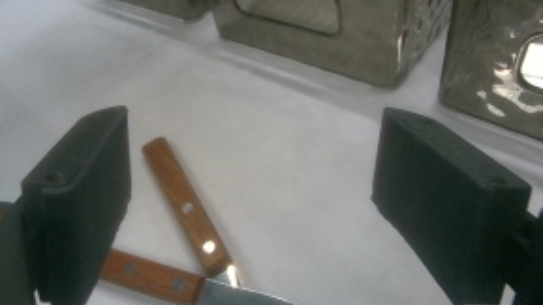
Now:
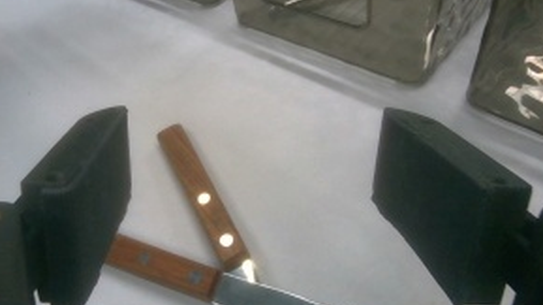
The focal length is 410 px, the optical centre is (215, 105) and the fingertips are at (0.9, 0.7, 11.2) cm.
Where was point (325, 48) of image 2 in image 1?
[303, 56]
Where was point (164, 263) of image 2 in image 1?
[149, 272]
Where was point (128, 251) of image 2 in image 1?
[114, 262]
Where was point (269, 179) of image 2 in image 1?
[251, 186]
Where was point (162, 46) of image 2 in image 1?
[147, 61]
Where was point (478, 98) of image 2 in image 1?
[449, 98]
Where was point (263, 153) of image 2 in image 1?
[246, 161]
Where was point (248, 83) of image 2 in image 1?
[230, 94]
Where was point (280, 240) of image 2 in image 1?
[263, 244]
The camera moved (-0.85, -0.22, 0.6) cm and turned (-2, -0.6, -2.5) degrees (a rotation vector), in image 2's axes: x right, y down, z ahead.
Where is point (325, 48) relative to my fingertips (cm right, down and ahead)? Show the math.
In image 1: (303, 56)
Lens distortion: small
Without the rotation = (303, 56) rotated by (2, 0.6, 2.5) degrees = (310, 45)
Parallax in x = 310 - 325 = -15 px
Pixels from centre = 310 - 215 = 95 px
Depth = (focal length * move right - pixels from centre * move ahead) / parallax = (410 * (-0.85) - 95 * 0.6) / (-15) = (-348.5 - 57) / (-15) = -405.5 / (-15) = 27.0 cm
Right of the camera = (x - centre x) * depth / focal length = (325 - 215) * 27.0 / 410 = 7.2 cm
Down from the camera = (y - centre y) * depth / focal length = (48 - 105) * 27.0 / 410 = -3.8 cm
From the fingertips = (right, down, depth) - fingertips = (7.2, -3.8, 27.0) - (0.9, 0.7, 11.2) = (6.3, -4.5, 15.8) cm
Would closing now pinch that exact spot? no
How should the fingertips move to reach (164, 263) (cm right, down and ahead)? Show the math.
In image 1: (149, 272)
Lens distortion: small
Without the rotation = (149, 272) rotated by (2, 0.6, 2.5) degrees = (147, 252)
Parallax in x = 147 - 164 = -17 px
Pixels from centre = 147 - 215 = -68 px
Depth = (focal length * move right - pixels from centre * move ahead) / parallax = (410 * (-0.85) - (-68) * 0.6) / (-17) = (-348.5 - (-40.8)) / (-17) = -307.7 / (-17) = 18.1 cm
Right of the camera = (x - centre x) * depth / focal length = (164 - 215) * 18.1 / 410 = -2.3 cm
Down from the camera = (y - centre y) * depth / focal length = (263 - 105) * 18.1 / 410 = 7.0 cm
From the fingertips = (right, down, depth) - fingertips = (-2.3, 7.0, 18.1) - (0.9, 0.7, 11.2) = (-3.2, 6.3, 6.9) cm
Would closing now pinch that exact spot? no
